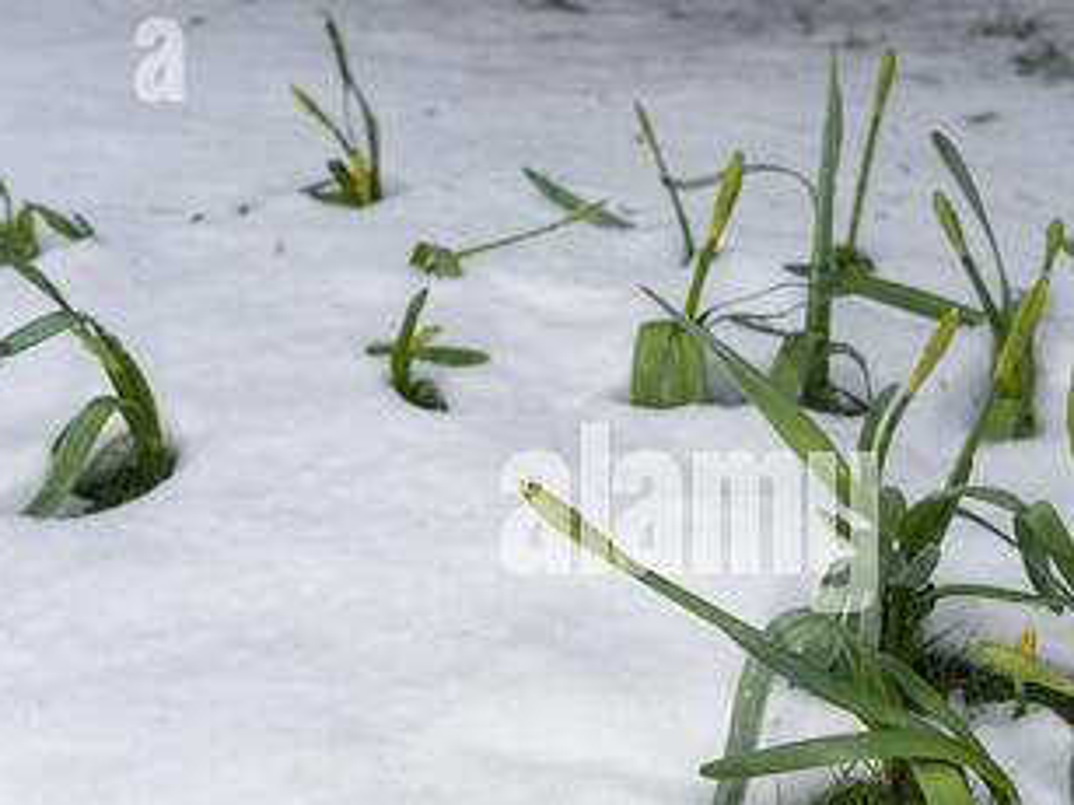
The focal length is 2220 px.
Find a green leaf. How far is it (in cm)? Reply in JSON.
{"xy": [718, 617], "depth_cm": 81.2}
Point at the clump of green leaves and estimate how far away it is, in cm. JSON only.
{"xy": [848, 635], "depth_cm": 83.9}
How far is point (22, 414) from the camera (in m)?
1.090
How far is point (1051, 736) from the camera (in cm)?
89.6
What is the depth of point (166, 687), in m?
0.881
